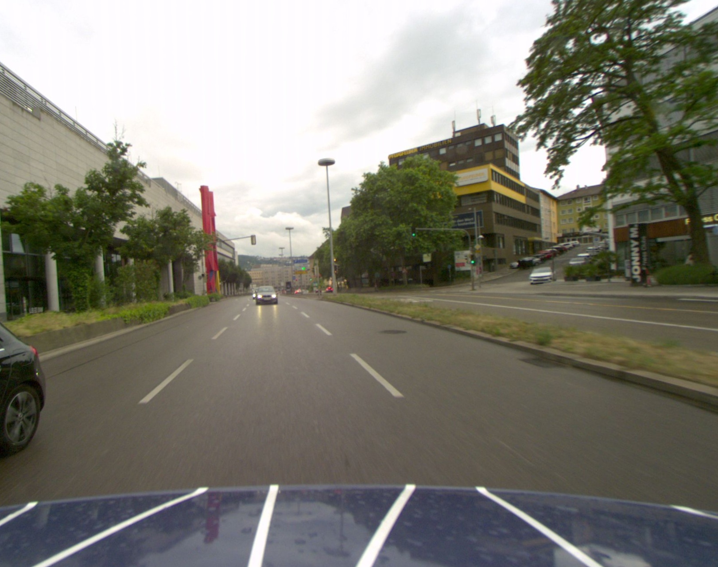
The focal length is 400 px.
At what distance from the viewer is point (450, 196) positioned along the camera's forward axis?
58.8m

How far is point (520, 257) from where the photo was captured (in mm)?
81533

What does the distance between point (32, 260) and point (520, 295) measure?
32118 mm

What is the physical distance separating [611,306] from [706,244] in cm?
1187

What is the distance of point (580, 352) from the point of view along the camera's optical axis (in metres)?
8.08

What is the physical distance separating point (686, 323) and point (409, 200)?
47059mm

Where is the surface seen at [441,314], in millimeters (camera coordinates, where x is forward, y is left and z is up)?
(15249, -2706, -1117)

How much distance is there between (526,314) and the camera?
16.4 meters

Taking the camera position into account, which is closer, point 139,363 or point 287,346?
point 139,363

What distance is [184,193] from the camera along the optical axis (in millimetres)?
67167

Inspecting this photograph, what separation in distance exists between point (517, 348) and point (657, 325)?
6152 millimetres

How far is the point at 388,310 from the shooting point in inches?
711

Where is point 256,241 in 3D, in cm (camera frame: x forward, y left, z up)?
(3819, 1019, 415)

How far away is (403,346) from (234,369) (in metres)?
4.16

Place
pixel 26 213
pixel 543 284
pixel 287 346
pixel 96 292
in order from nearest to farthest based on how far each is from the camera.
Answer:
1. pixel 287 346
2. pixel 26 213
3. pixel 96 292
4. pixel 543 284

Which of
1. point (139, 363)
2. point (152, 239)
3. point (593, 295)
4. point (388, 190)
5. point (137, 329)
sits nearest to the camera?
point (139, 363)

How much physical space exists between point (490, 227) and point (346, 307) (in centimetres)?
5100

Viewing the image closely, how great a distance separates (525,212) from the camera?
3422 inches

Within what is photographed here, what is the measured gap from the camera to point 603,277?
36272 mm

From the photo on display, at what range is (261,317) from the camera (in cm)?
1842

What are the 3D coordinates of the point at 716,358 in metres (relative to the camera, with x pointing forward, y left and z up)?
(8.30, -5.87, -1.27)

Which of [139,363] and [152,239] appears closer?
[139,363]

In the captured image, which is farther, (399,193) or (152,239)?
(399,193)
